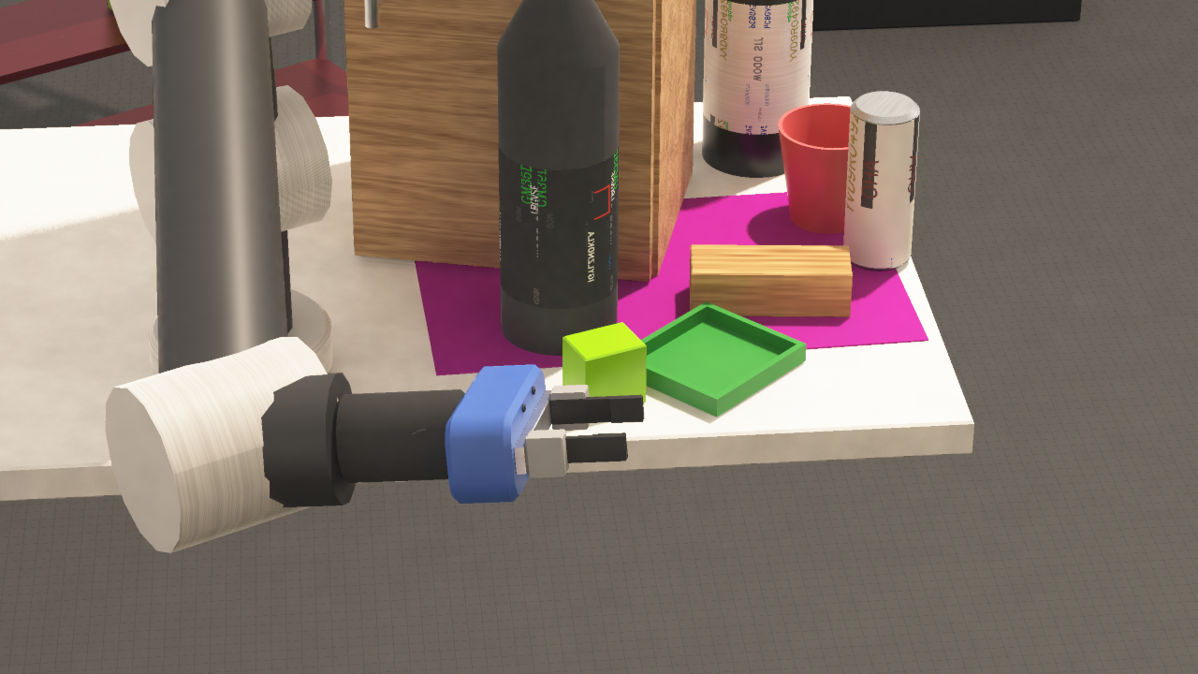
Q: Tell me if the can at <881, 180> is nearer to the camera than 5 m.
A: yes
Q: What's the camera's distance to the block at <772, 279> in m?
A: Its depth is about 2.33 m.
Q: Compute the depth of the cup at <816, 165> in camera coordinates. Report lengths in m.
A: Its depth is about 2.42 m.
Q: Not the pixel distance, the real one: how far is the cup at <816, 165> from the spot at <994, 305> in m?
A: Approximately 1.25 m.
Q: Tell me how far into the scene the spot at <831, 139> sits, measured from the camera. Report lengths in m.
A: Maybe 2.49 m.
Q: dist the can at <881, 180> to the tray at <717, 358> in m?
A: They're about 0.20 m apart.
